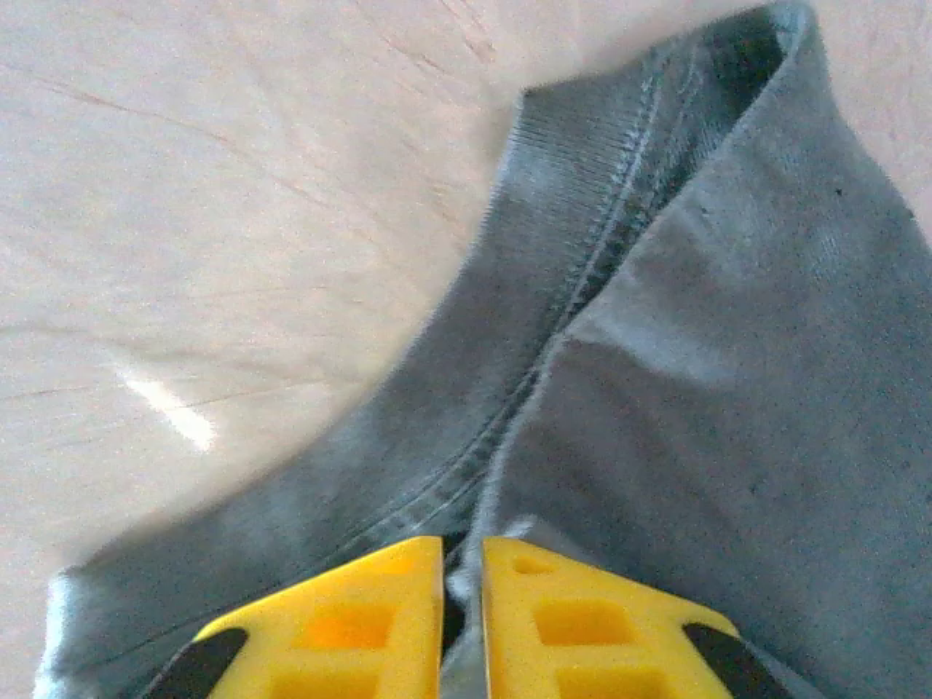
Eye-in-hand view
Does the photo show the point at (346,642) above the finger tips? No.
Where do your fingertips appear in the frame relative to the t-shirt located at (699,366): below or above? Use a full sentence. The fingertips appear below the t-shirt located at (699,366) in the frame.
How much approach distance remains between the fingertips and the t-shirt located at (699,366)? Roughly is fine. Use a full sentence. The forward distance from the fingertips along the tool axis to the t-shirt located at (699,366) is 5 centimetres.
